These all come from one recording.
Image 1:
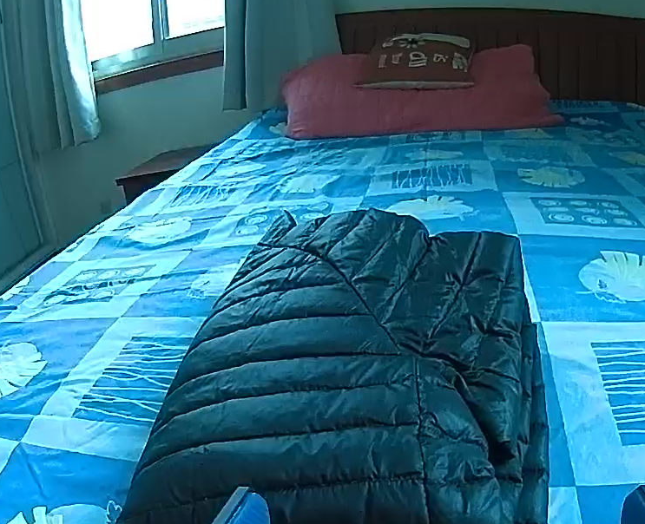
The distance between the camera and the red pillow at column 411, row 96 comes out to 154.2 cm.
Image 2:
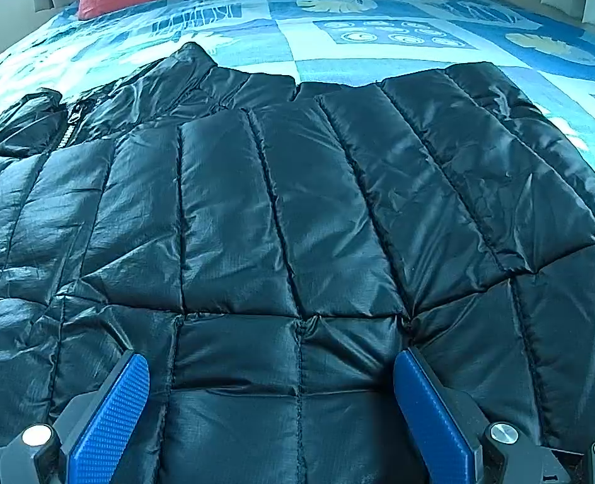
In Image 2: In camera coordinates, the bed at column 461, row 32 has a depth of 42.3 cm.
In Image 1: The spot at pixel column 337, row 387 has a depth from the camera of 30.2 cm.
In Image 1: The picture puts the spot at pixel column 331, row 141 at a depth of 145.8 cm.
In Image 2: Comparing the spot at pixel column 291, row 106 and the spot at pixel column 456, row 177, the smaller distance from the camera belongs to the spot at pixel column 456, row 177.
